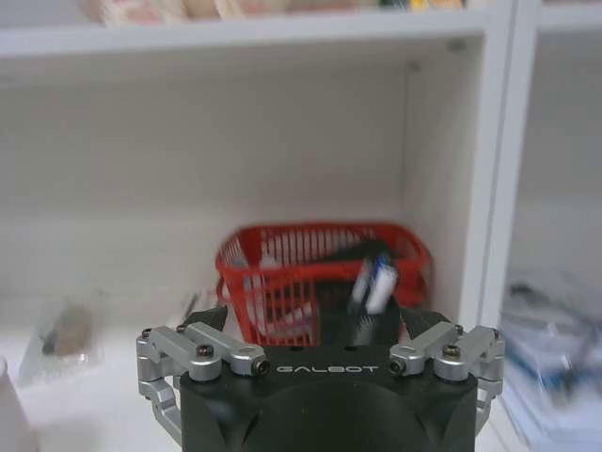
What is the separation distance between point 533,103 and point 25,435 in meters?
0.688

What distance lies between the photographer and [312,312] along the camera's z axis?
42.3cm

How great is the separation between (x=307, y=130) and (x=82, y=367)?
0.419 m

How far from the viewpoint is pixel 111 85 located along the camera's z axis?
517 millimetres

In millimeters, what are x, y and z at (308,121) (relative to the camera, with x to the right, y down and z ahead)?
(16, -153, 526)

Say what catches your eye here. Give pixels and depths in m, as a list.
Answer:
- basket (283,273): 0.396 m

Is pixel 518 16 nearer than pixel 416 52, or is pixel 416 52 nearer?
pixel 518 16

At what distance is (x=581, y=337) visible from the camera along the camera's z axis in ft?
1.235

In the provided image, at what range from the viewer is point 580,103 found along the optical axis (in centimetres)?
51.2

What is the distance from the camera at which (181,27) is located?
0.921 ft

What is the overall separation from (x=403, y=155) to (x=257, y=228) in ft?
0.788

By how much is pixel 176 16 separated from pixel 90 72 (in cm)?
13.2

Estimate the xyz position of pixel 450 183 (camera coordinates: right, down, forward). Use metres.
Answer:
(0.153, -0.046, 0.365)

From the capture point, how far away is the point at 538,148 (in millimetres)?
533

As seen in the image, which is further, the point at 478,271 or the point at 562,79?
the point at 562,79

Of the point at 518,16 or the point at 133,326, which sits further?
the point at 133,326

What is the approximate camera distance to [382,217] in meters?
0.564

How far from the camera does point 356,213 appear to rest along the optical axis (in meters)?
0.564
